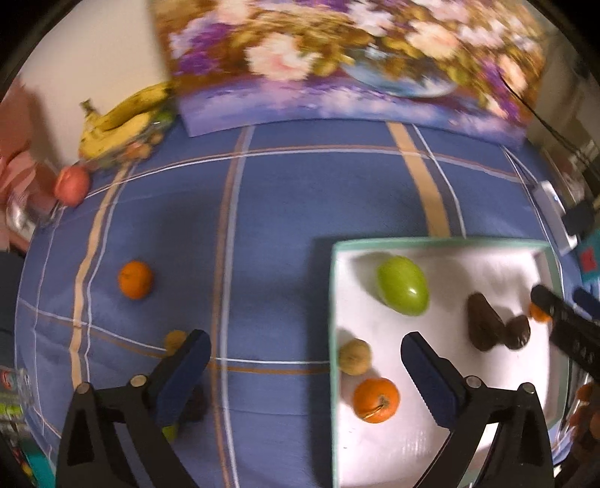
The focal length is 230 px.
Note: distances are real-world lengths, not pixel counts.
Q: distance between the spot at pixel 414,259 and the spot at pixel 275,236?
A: Best guess: 0.130 m.
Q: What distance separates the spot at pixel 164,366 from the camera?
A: Looks like 0.071 m.
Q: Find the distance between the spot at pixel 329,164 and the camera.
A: The spot at pixel 329,164 sits about 0.238 m away.
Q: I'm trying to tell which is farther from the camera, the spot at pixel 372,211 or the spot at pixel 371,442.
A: The spot at pixel 372,211.
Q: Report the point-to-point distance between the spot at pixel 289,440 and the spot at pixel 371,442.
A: Around 0.068 m.
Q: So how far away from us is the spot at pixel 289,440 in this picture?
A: 0.148 m from the camera.
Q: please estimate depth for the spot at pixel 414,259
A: About 0.193 m from the camera.
